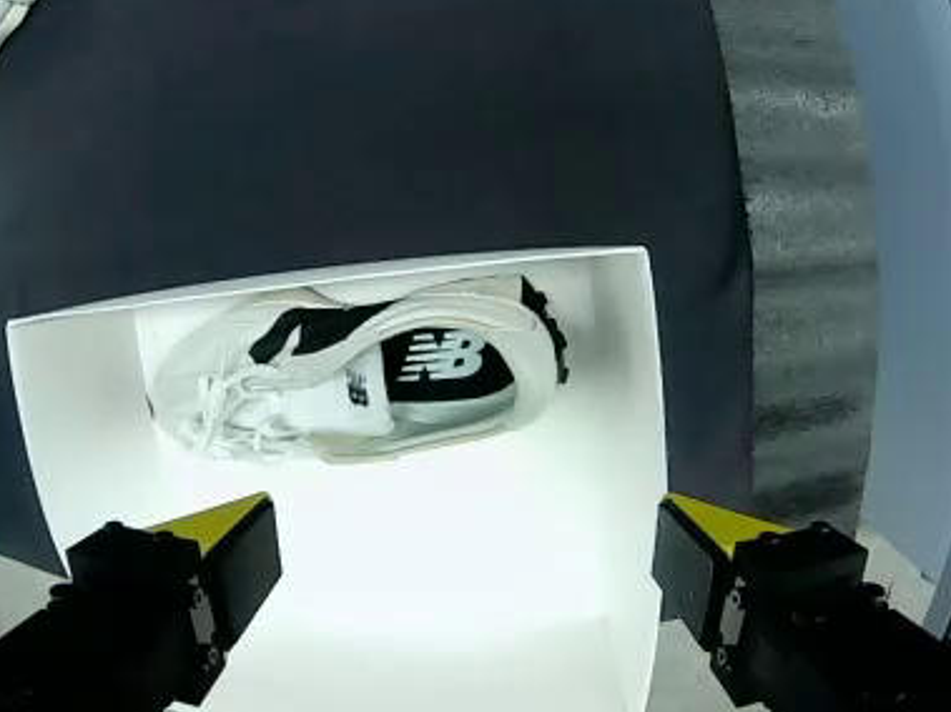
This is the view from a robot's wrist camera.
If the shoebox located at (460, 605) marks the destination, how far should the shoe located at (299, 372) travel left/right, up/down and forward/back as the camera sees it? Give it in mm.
90 millimetres right, 204 millimetres down, 87 millimetres forward.
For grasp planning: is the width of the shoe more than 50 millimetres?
Yes.
